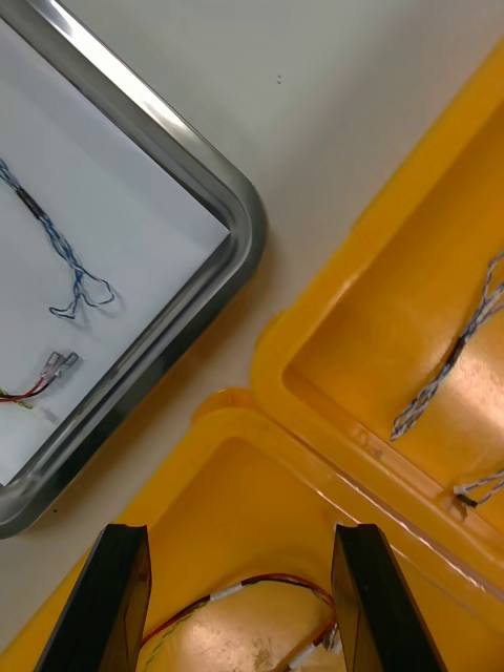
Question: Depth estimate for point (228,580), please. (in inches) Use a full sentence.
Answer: The z-distance from the camera to point (228,580) is 10.9 inches.

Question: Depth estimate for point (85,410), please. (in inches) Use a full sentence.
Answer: The z-distance from the camera to point (85,410) is 9.9 inches.

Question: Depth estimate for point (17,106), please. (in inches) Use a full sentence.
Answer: The z-distance from the camera to point (17,106) is 9.1 inches.

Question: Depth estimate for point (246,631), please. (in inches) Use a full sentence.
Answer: The z-distance from the camera to point (246,631) is 11.1 inches.

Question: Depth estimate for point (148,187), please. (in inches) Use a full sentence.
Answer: The z-distance from the camera to point (148,187) is 9.5 inches.

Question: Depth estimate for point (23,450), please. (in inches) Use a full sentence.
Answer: The z-distance from the camera to point (23,450) is 10.2 inches.

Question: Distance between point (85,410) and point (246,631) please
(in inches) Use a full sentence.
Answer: The straight-line distance between point (85,410) and point (246,631) is 7.4 inches.

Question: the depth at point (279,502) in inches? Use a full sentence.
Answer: Seen from the camera, point (279,502) lies at a depth of 10.7 inches.

